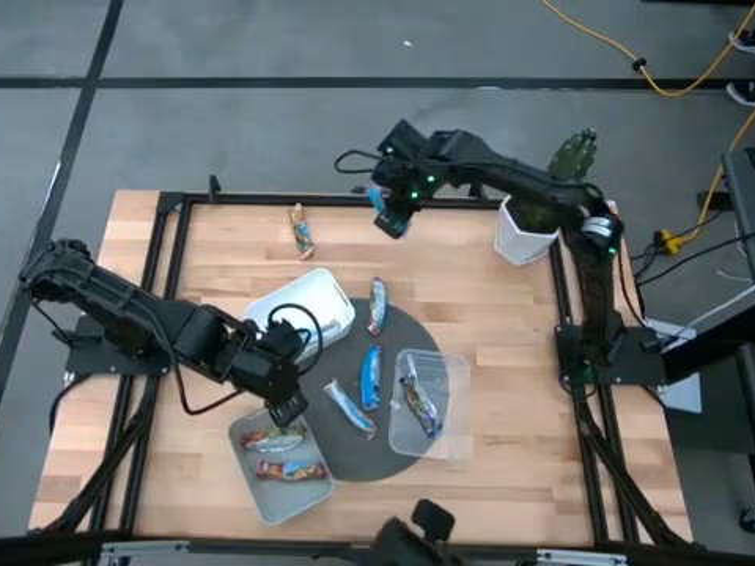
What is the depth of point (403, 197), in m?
0.92
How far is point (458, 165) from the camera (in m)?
0.77
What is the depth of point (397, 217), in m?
0.91
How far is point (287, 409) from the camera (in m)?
0.72
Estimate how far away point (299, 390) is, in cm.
73.8
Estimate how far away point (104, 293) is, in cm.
62.5
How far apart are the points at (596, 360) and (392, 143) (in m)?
0.56
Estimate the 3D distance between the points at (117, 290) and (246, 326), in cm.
21.9
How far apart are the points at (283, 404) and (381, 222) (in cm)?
36.3
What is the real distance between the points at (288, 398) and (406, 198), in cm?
41.8
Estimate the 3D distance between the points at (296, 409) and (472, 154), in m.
0.46
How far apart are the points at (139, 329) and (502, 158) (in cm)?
68.6
